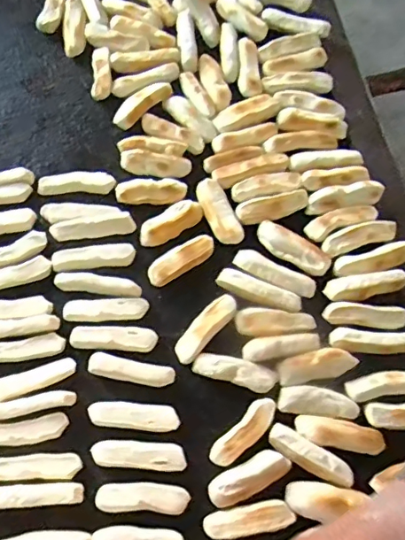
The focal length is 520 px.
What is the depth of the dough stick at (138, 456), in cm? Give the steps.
Edges: (90, 451), (186, 459)
Physical size ≈ 7.1 cm
Apparent size = √((186 - 90)² + (459 - 451)²) = 96 px
Depth = focal length · physical size / apparent size = 520 · 7.1 / 96 = 38.5 cm
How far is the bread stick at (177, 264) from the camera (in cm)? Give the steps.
Edges: (148, 279), (213, 239)
Physical size ≈ 6.5 cm
Apparent size = √((213 - 148)² + (279 - 239)²) = 76 px
Depth = focal length · physical size / apparent size = 520 · 6.5 / 76 = 44.5 cm
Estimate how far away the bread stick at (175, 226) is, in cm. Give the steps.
Edges: (139, 242), (200, 205)
Physical size ≈ 6.3 cm
Apparent size = √((200 - 139)² + (242 - 205)²) = 71 px
Depth = focal length · physical size / apparent size = 520 · 6.3 / 71 = 46.1 cm
